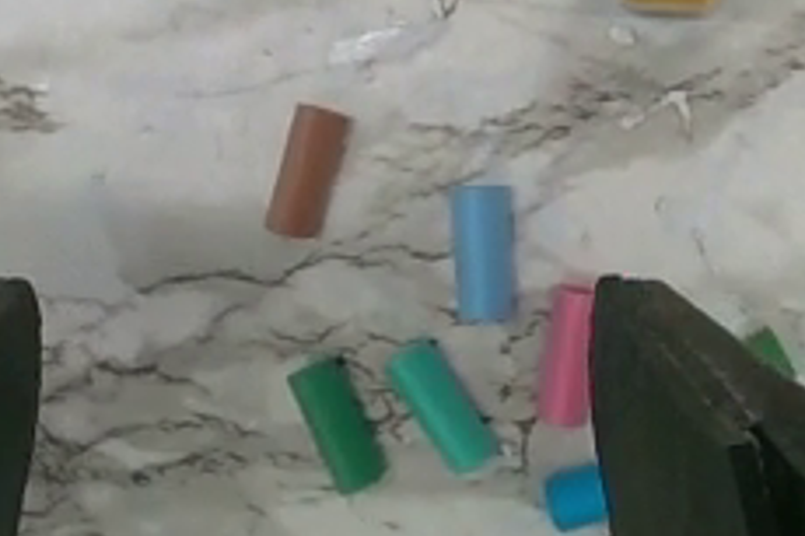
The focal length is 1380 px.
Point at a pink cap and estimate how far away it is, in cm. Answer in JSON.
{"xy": [561, 401], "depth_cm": 30.5}
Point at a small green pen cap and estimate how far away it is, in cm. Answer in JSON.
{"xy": [327, 401], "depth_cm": 32.2}
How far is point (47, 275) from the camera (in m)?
0.344
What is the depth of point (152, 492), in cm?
33.6
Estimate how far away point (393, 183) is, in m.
0.323
